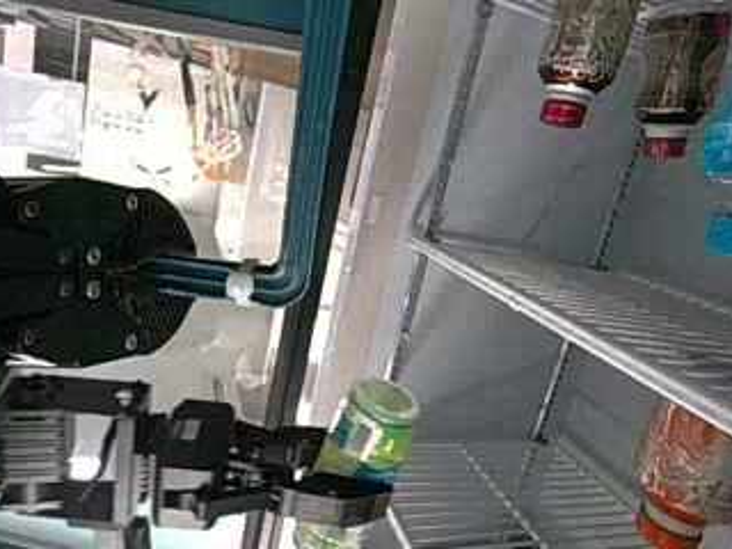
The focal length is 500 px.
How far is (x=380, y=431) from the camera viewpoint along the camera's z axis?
0.334 m

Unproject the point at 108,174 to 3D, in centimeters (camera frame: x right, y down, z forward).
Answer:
(-55.0, -21.3, 103.3)

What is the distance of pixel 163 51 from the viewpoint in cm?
100.2

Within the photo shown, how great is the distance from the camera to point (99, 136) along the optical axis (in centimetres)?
101.7

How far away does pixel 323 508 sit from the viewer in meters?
0.318

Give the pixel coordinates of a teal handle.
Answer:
(321, 138)

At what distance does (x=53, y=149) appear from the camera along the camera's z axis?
3.363 feet

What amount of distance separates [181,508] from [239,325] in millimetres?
826

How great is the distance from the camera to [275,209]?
1032mm

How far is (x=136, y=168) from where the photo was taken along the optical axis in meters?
1.027

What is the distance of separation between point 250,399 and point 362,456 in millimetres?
837

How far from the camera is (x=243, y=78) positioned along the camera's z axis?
3.277ft

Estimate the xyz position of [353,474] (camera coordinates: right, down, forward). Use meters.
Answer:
(-0.009, 0.137, 0.340)
